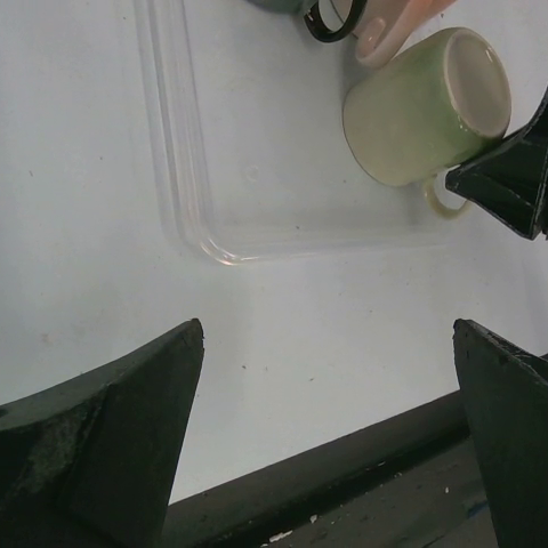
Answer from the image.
Measure the width of the pale green mug at <418, 109> from the image.
11.8 centimetres.
Tell me how far into the scene the pale green mug at <418, 109> sits, measured from the camera.
28.4 centimetres.
